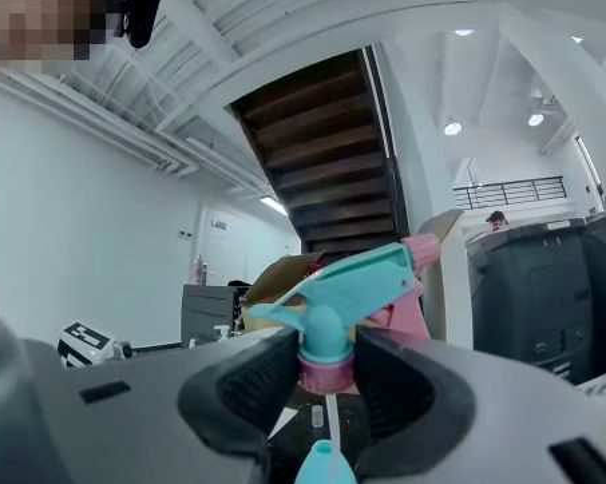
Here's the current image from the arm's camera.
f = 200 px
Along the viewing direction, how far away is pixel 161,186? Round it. It's roughly 227 cm from the lens.
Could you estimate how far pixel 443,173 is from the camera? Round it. I'd say 64 cm.
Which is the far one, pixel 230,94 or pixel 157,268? Pixel 157,268, by depth.
